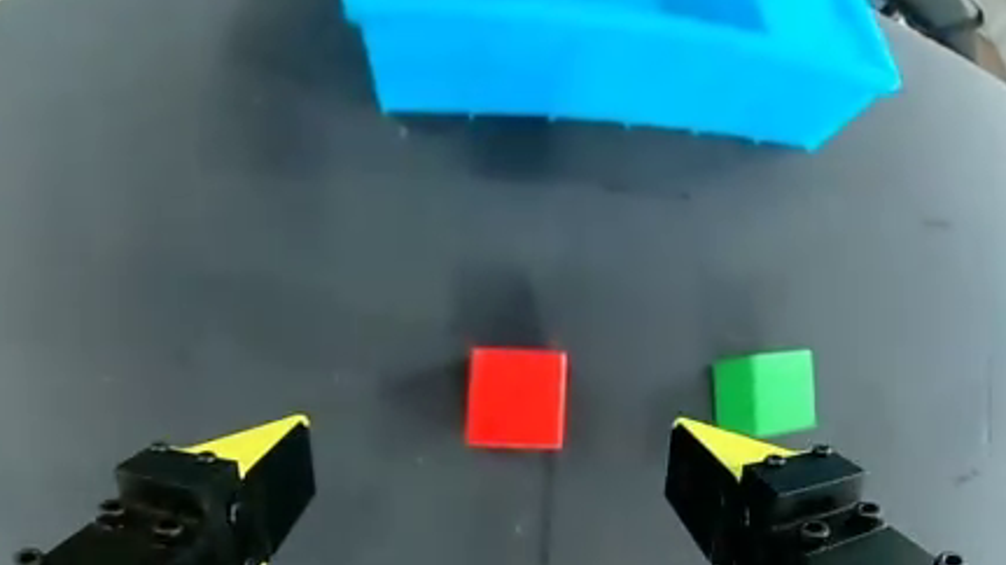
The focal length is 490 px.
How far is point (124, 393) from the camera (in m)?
0.155
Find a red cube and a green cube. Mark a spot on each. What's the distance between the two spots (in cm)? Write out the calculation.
Red cube: at (517, 398), depth: about 14.5 cm
Green cube: at (764, 393), depth: about 15.0 cm
Difference in the image plane: about 8.9 cm
Depth difference = 15.0 - 14.5 = 0.5 cm
Total distance = sqrt(difference in the image plane^2 + depth difference^2) = sqrt(8.9^2 + 0.5^2) = 8.9 cm
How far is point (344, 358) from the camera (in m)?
0.171
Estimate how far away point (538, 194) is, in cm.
19.7
